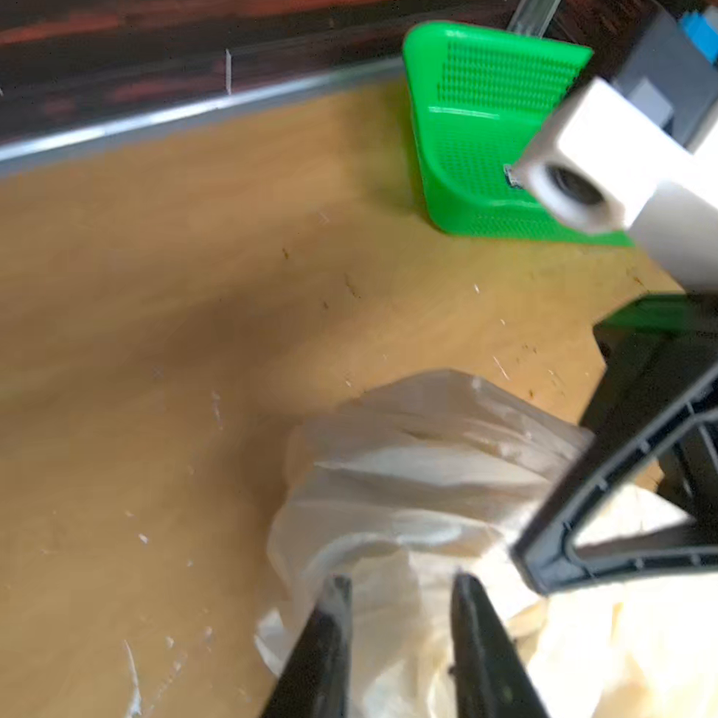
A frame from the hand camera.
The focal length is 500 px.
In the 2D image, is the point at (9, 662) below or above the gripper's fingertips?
below
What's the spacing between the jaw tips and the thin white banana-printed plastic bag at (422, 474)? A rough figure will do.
7 cm
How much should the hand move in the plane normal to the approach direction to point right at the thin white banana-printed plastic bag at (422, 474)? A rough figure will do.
1 cm right, 3 cm down
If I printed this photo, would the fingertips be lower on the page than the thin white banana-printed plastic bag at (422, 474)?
yes
